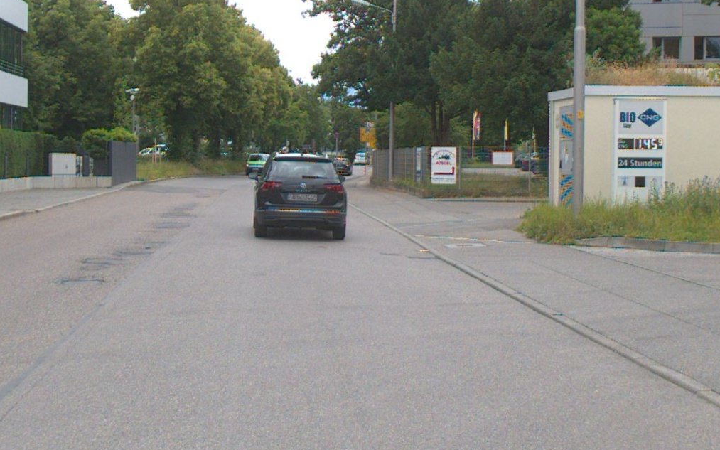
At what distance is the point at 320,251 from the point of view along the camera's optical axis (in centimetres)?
1964

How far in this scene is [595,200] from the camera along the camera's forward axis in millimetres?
24382

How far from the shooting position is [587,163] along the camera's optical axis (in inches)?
968

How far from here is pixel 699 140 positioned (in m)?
24.7

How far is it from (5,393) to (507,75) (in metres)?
36.2

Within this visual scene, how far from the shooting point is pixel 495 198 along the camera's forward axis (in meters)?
39.0

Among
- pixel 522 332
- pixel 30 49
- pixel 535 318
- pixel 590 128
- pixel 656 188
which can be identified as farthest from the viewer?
pixel 30 49

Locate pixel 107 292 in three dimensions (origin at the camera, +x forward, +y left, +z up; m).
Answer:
(12.83, 2.84, -0.73)

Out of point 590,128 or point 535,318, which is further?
point 590,128

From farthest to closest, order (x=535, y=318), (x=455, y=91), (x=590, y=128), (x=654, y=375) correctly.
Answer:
1. (x=455, y=91)
2. (x=590, y=128)
3. (x=535, y=318)
4. (x=654, y=375)

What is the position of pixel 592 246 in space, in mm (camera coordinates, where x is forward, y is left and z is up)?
(19562, -3887, -334)

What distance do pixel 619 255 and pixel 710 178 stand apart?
346cm

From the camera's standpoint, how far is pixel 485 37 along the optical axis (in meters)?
42.1

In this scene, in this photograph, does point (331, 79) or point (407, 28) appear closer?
point (407, 28)

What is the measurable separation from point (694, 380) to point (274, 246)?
497 inches

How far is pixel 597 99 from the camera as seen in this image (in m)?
24.5

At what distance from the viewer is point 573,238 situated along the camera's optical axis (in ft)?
67.0

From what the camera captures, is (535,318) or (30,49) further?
(30,49)

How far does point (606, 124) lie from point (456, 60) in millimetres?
19280

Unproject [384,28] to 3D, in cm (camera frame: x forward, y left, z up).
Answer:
(5167, -111, 848)

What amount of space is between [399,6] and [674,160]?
29.1m

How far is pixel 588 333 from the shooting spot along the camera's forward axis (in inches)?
430

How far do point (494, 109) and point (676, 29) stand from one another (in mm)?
28201
